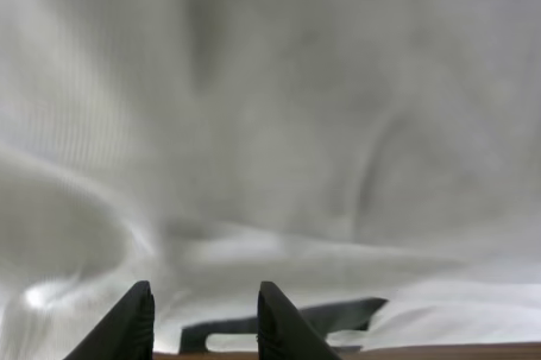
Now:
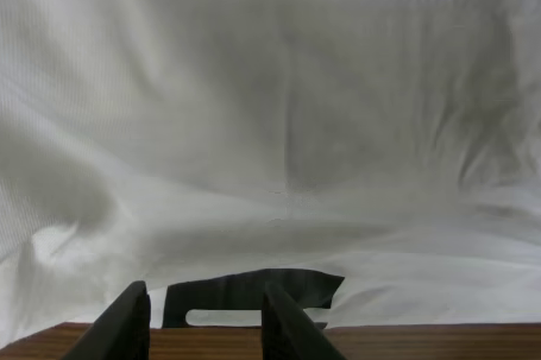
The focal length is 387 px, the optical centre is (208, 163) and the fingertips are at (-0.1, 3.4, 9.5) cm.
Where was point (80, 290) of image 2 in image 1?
[84, 329]
